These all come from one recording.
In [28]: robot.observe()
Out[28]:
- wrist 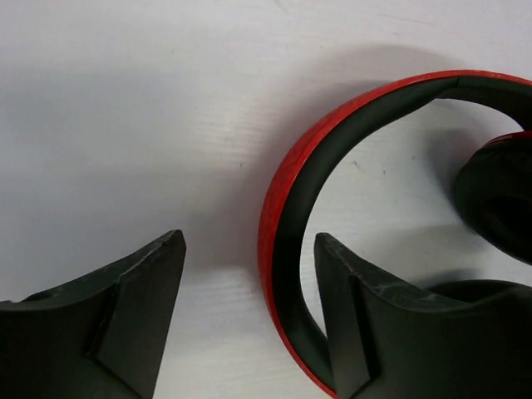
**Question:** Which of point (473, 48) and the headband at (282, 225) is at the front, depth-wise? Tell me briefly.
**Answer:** The headband at (282, 225) is nearer.

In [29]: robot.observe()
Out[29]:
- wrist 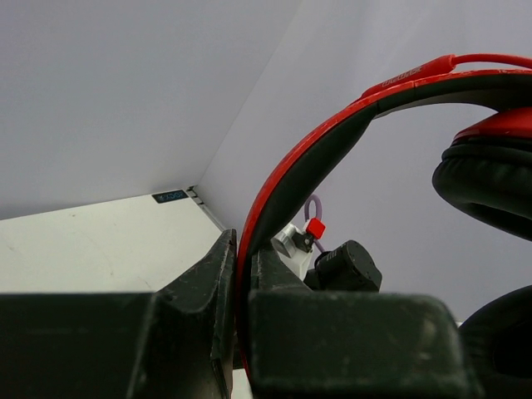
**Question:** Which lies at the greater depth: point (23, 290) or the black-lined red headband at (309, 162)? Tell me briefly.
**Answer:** Point (23, 290) is the more distant one.

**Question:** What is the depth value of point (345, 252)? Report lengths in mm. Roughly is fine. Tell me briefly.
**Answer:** It's 387 mm away.

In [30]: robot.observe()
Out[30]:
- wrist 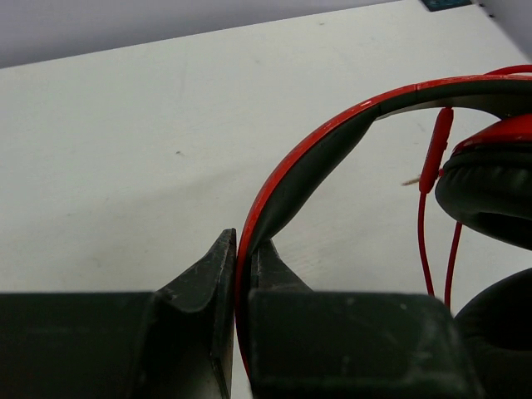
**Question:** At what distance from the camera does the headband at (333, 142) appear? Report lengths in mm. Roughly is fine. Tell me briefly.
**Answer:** Looks like 120 mm.

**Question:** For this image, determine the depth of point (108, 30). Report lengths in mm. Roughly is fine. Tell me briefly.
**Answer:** Maybe 395 mm.

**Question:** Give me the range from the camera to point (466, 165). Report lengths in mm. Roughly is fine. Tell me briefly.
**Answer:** Looks like 128 mm.

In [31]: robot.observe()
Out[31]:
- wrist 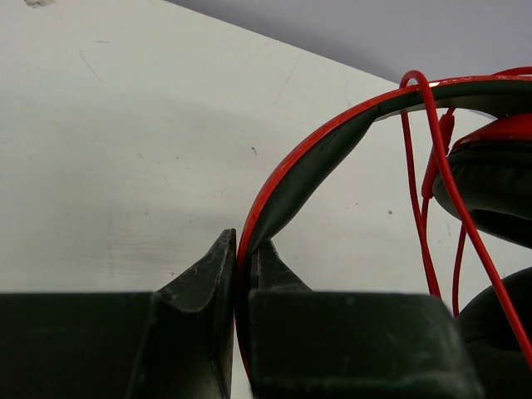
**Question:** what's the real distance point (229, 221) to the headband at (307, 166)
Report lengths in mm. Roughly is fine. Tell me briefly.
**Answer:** About 238 mm, straight-line.

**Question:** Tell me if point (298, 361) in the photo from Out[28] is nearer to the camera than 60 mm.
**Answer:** no

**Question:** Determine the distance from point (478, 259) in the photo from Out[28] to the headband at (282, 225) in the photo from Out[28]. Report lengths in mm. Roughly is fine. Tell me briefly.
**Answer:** Close to 156 mm.

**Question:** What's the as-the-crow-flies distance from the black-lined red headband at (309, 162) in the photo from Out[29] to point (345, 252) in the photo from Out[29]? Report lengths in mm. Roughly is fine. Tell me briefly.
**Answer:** Just about 291 mm.

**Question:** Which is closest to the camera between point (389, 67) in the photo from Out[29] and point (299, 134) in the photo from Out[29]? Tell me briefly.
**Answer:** Point (389, 67) in the photo from Out[29], it seems.

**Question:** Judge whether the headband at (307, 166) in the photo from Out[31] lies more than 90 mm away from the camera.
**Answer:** yes

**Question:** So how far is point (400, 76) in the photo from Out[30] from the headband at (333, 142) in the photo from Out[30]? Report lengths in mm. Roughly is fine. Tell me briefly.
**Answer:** They're about 420 mm apart.

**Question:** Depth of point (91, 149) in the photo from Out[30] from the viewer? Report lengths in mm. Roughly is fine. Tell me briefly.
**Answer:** Approximately 345 mm.

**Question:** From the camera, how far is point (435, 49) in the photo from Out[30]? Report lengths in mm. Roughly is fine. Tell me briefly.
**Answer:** Point (435, 49) in the photo from Out[30] sits about 503 mm away.

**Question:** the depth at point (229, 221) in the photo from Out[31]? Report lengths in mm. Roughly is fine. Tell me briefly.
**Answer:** That's 349 mm.

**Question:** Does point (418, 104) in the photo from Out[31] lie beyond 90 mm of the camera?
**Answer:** yes

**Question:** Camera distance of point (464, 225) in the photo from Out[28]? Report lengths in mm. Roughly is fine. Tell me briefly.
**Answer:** It's roughly 207 mm from the lens.

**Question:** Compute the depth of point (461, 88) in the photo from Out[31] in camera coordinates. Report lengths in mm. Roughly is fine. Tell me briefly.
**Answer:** I'd say 122 mm.

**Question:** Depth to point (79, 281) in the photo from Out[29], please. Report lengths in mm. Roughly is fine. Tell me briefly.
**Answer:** Depth: 569 mm.

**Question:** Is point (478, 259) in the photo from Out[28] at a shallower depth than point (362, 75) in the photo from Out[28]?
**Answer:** no

